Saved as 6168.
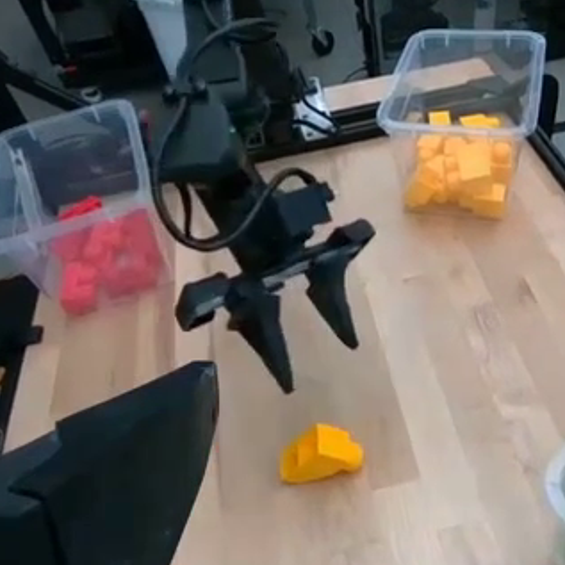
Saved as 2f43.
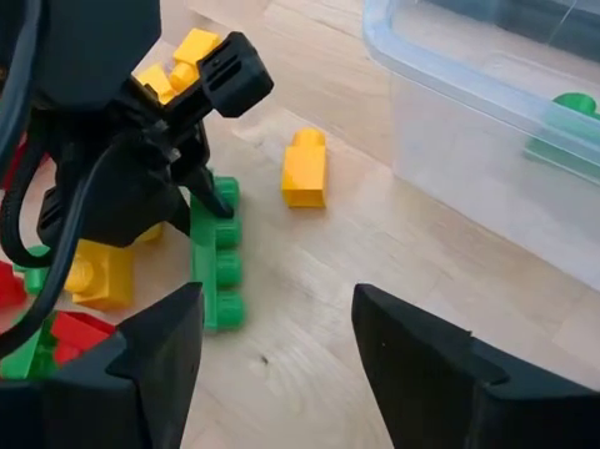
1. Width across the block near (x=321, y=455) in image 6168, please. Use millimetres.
51 millimetres.
